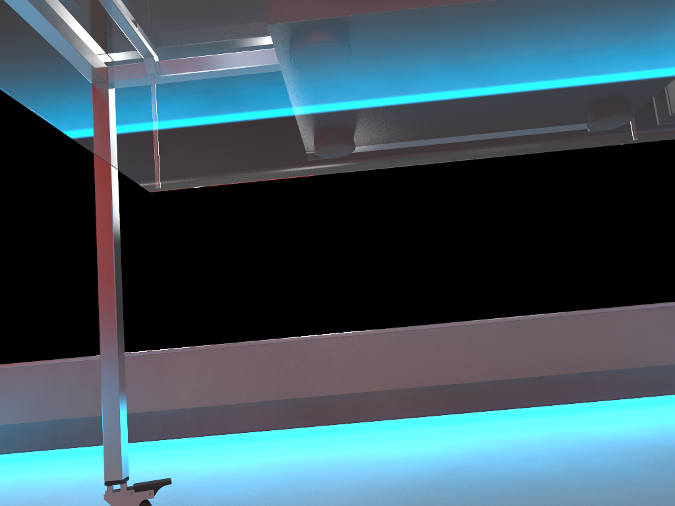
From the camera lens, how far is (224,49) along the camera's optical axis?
472 millimetres

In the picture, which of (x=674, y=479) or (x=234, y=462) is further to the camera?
(x=234, y=462)

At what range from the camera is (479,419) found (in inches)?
59.5

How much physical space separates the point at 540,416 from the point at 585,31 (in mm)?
1184

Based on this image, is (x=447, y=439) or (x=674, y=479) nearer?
(x=674, y=479)

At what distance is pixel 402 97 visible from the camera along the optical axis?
0.60m

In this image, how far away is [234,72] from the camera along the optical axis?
0.51 metres

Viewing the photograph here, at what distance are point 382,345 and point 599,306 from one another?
1187 millimetres

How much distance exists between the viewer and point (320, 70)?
0.53 meters

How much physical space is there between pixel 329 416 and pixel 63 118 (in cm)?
127

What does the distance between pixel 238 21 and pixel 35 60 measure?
169 millimetres

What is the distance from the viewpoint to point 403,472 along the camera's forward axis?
1006 mm

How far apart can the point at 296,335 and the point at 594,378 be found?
1098mm

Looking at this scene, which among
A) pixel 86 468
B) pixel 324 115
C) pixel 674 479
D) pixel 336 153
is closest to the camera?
pixel 324 115

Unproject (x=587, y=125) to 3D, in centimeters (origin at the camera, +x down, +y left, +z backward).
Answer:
(-16, -32, -74)

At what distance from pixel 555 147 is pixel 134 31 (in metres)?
0.60

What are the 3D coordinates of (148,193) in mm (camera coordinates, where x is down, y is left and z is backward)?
(-246, 778, -2407)

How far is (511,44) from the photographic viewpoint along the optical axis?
510mm

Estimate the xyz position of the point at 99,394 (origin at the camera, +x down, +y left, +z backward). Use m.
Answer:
(0.37, 0.61, -1.50)

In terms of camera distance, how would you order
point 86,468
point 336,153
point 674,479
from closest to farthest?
point 336,153
point 674,479
point 86,468

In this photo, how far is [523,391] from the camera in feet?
5.42

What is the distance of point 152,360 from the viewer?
151cm

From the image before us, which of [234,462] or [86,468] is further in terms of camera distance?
[86,468]
